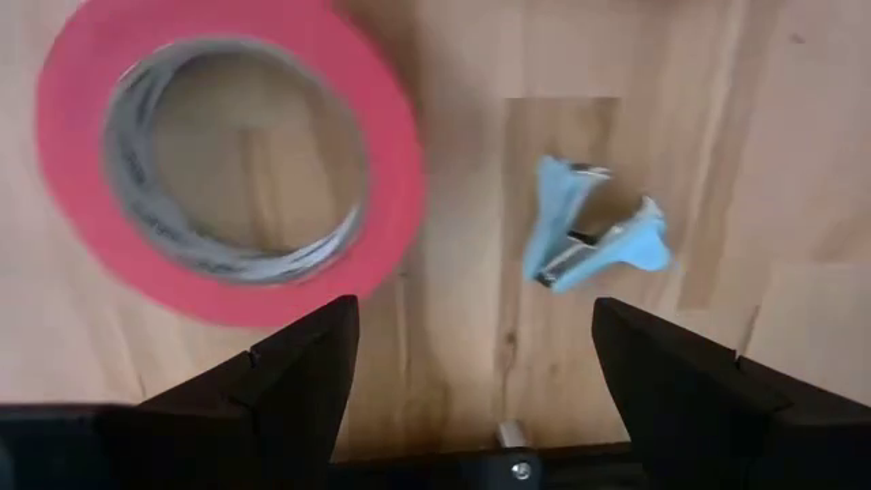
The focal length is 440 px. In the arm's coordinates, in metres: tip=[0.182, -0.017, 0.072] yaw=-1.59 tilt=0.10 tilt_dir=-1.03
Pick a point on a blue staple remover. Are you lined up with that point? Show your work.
Blue staple remover: pixel (596, 241)
Going straight down, the gripper lands at: (447, 238)
Gap right in the image ≈ 0.058 m
Gap up in the image ≈ 0.001 m
Image right, in the arm's axes = (cos(yaw), sin(yaw)) = (cos(-1.59), sin(-1.59)) = (-0.019, -1.000)
Image up, in the arm's axes = (-sin(yaw), cos(yaw)) = (1.000, -0.019)
Move = gap right * image right + gap up * image up = 0.058 * (-0.019, -1.000) + 0.001 * (1.000, -0.019) = (0.000, -0.058) m
Goal = tip + move = (0.182, -0.017) + (0.000, -0.058) = (0.182, -0.075) m
Distance to move = sqrt(0.000^2 + (-0.058)^2) = 0.058 m
Lined up (within 0.02 m)? 0.058 >= 0.02, so no
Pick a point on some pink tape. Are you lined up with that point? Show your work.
Pink tape: pixel (223, 155)
Going straight down, the gripper lands at: (447, 238)
Gap right in the image ≈ -0.085 m
Gap up in the image ≈ 0.035 m
Image right, in the arm's axes = (cos(yaw), sin(yaw)) = (cos(-1.59), sin(-1.59)) = (-0.019, -1.000)
Image up, in the arm's axes = (-sin(yaw), cos(yaw)) = (1.000, -0.019)
Move = gap right * image right + gap up * image up = -0.085 * (-0.019, -1.000) + 0.035 * (1.000, -0.019) = (0.037, 0.084) m
Goal = tip + move = (0.182, -0.017) + (0.037, 0.084) = (0.219, 0.067) m
Distance to move = sqrt(0.037^2 + 0.084^2) = 0.092 m
Lined up (within 0.02 m)? 0.092 >= 0.02, so no
